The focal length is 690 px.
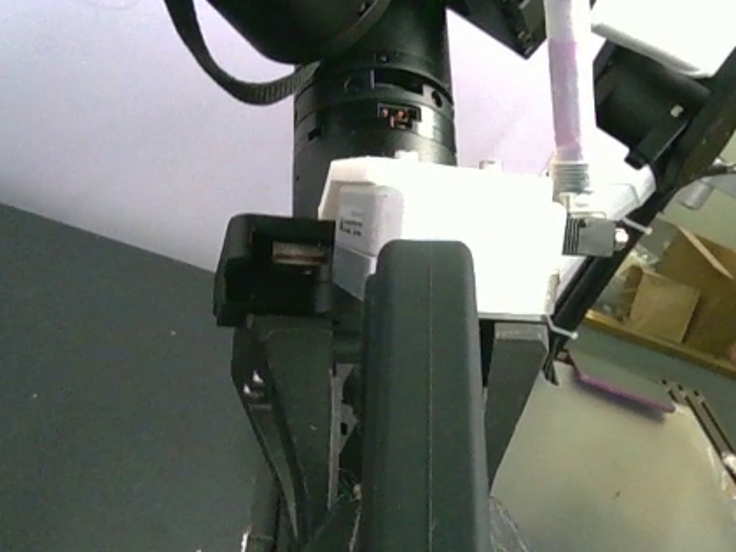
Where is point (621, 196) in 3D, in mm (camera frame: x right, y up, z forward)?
(160, 50, 424)

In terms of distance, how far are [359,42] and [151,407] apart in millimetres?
404

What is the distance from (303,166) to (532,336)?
9.2 centimetres

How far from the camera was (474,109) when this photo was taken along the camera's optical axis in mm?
710

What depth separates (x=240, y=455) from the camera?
0.543m

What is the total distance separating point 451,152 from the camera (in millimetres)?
226

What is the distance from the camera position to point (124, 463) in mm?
495

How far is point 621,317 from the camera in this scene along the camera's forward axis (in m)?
2.961

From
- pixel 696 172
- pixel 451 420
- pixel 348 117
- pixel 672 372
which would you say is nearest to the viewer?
pixel 451 420

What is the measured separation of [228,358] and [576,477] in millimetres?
369

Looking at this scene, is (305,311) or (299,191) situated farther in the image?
(299,191)

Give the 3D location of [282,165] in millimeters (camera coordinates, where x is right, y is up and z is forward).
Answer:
(-90, 118, 746)

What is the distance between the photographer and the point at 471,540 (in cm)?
6.1

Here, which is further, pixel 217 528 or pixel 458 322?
pixel 217 528

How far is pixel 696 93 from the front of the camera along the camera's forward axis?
1.325ft

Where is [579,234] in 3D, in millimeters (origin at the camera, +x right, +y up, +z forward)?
(45, 9, 144)

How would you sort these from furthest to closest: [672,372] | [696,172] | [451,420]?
[672,372] > [696,172] > [451,420]

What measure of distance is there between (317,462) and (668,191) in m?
0.349

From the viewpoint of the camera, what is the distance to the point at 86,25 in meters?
0.667

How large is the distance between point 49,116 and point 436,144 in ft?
2.000

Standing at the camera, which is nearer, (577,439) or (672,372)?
(577,439)

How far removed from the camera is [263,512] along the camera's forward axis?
508 millimetres

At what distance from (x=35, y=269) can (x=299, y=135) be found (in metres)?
0.480
